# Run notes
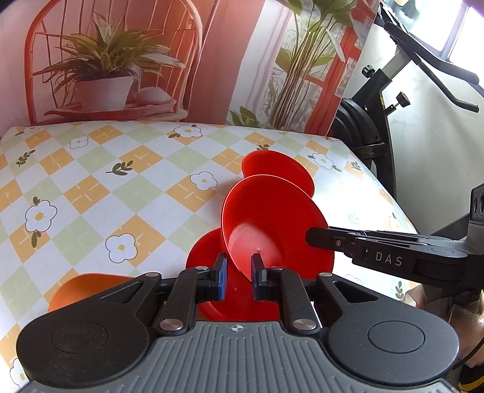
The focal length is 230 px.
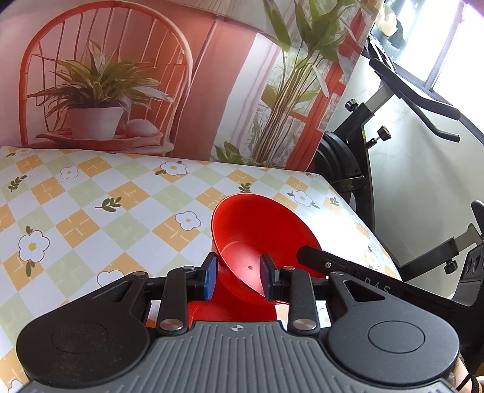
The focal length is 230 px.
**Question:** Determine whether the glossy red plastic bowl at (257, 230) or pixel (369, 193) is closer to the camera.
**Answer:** The glossy red plastic bowl at (257, 230)

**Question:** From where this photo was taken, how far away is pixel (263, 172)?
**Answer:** 577mm

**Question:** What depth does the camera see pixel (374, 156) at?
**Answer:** 939mm

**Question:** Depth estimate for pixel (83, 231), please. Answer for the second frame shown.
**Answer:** 281mm

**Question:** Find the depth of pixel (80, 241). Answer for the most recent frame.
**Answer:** 268mm

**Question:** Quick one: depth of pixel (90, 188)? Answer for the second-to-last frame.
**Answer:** 284mm

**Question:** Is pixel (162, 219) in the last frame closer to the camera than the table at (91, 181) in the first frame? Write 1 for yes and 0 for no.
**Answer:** 0

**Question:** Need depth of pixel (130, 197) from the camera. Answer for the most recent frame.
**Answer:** 361mm

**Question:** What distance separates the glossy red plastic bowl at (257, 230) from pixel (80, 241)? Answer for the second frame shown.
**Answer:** 253mm

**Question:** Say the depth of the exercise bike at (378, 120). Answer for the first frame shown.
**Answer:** 665mm

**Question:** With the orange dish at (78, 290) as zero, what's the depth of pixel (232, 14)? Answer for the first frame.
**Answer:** 200mm

